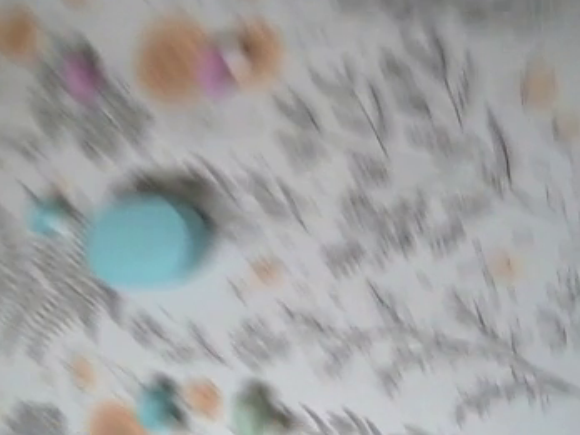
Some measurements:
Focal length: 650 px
the depth at the floral worktop at (530, 159)? I need it in inches. Leave out the unit.
=> 10.0
Which sits closer to the camera, the spot at pixel (284, 374) or the spot at pixel (560, 210), in this frame?
=> spot at pixel (560, 210)
Distance of the spot at pixel (149, 79) from the lens? I need it in inches. Leave out the unit.
=> 12.4
What is the depth value of the spot at pixel (219, 410)? I need it in inches. Leave out the unit.
=> 11.9
In this picture, how far from the camera is the spot at pixel (135, 335)? I need it in inches. Leave out the unit.
=> 12.6
What's the distance to the spot at pixel (130, 382) from the camera position? I need it in inches. Leave out the unit.
=> 12.6
distance camera the spot at pixel (324, 214)
I need it in inches. Leave out the unit.
=> 11.1
